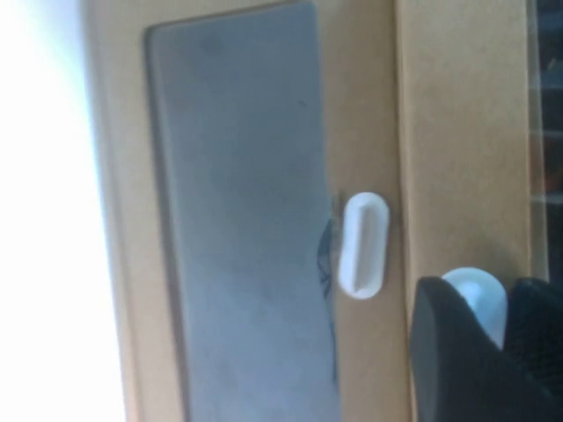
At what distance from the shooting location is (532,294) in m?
0.103

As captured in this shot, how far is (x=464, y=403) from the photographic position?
6.3cm

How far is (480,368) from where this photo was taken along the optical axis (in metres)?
0.074

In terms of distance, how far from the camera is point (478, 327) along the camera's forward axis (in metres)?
0.089

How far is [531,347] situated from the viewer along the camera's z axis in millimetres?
103

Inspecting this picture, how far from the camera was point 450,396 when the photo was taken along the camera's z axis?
0.065m

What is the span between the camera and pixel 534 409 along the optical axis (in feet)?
0.198

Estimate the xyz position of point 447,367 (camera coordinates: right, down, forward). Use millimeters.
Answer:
(24, 21, 75)

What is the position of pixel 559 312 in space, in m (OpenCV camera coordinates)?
(0.050, 0.017, 0.094)

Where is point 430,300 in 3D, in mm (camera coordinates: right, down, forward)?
(30, 16, 102)

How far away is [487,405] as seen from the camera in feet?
0.202

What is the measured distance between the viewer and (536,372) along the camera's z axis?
101mm
